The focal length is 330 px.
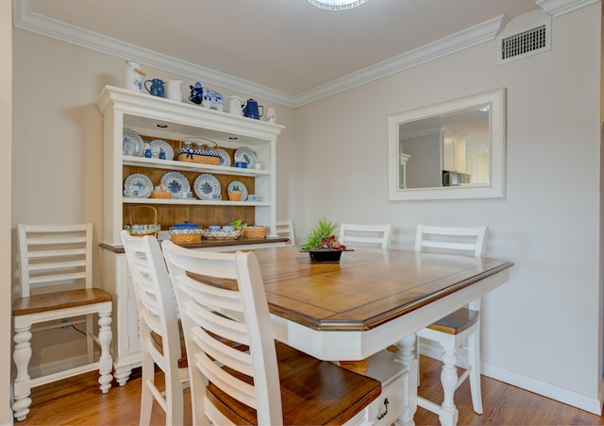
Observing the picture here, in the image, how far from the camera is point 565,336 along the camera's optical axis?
200cm

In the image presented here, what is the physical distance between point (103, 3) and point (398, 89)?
225cm

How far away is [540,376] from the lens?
2086 mm

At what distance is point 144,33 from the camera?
2.39m

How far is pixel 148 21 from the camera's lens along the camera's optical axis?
2.24 metres

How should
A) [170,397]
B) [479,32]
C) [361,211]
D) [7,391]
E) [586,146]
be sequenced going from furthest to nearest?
[361,211]
[479,32]
[586,146]
[7,391]
[170,397]

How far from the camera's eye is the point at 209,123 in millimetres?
2662

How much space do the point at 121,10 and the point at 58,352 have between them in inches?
93.1

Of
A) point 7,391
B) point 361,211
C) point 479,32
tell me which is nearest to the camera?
point 7,391

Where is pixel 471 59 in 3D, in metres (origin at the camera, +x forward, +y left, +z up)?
(2.43, -1.25, 1.14)

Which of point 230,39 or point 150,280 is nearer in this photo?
point 150,280

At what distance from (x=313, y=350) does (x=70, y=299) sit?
187 cm

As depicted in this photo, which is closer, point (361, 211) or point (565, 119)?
point (565, 119)

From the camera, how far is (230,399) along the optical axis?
101 centimetres

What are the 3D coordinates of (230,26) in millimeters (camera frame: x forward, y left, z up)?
(2314, 502, 1310)

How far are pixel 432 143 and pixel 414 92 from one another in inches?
18.7

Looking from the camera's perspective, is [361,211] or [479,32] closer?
[479,32]

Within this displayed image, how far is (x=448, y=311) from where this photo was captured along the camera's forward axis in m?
1.16

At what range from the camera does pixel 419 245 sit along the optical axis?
87.1 inches

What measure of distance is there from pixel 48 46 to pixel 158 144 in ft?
3.04

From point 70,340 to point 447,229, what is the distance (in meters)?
2.74

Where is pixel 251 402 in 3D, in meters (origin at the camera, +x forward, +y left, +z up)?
(0.87, 0.13, -0.50)

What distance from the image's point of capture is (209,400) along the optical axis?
105 centimetres
